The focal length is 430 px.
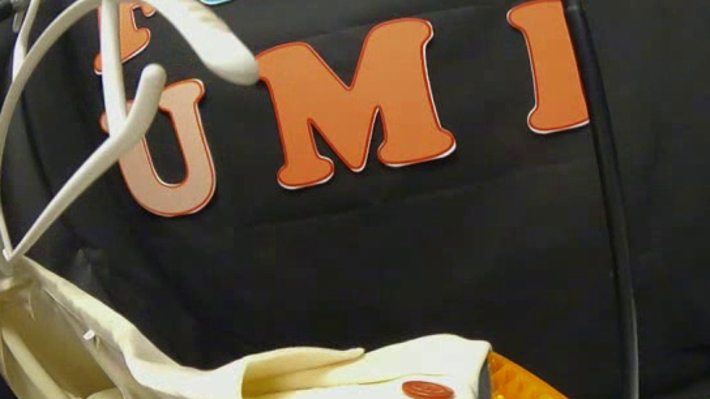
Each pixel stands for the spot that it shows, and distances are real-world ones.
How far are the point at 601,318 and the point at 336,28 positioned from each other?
1.05 metres

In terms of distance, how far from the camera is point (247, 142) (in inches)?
35.88

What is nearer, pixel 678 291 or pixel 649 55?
pixel 649 55

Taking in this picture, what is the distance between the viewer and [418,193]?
0.90 metres

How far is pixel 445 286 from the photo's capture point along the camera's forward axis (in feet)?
3.10

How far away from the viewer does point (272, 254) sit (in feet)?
3.24

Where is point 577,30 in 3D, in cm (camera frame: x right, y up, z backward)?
(18.6, 16.7, -29.3)

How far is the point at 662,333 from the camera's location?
2.980 ft

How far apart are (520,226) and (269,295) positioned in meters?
0.65

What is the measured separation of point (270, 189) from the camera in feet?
3.08

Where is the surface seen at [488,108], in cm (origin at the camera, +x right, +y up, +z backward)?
(28.4, 22.2, -83.9)

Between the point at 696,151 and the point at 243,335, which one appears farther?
the point at 243,335

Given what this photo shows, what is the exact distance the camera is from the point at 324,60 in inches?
33.27

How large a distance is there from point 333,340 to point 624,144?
927 mm

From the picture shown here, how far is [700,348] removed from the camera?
901 millimetres

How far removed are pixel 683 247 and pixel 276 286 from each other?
3.532 ft

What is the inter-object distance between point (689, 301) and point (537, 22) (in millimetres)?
989

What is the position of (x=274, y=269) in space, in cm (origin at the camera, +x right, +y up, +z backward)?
(-20.3, -19.3, -99.9)

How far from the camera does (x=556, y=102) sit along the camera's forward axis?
2.676 ft

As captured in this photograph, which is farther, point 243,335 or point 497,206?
point 243,335

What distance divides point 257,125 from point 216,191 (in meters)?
0.21
